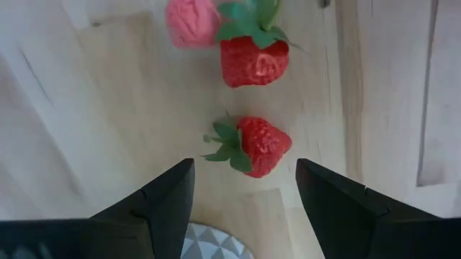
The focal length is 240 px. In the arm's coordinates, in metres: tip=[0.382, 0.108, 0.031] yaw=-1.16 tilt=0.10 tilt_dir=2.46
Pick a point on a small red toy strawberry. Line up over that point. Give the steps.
Small red toy strawberry: at (255, 144)
Going straight down, the gripper lands at: (252, 155)
Error right in the picture ≈ 0.001 m
Error up in the picture ≈ 0.005 m
Picture right, in the arm's axes = (cos(yaw), sin(yaw)) = (cos(-1.16), sin(-1.16)) = (0.399, -0.917)
Picture up, in the arm's axes = (-sin(yaw), cos(yaw)) = (0.917, 0.399)
Move = error right × picture right + error up × picture up = 0.001 × (0.399, -0.917) + 0.005 × (0.917, 0.399) = (0.005, 0.001) m
Goal = tip + move = (0.382, 0.108) + (0.005, 0.001) = (0.387, 0.109) m
Length of the move = √(0.005² + 0.001²) = 0.005 m
Lined up before the move (within 0.02 m)? 0.005 < 0.02, so yes
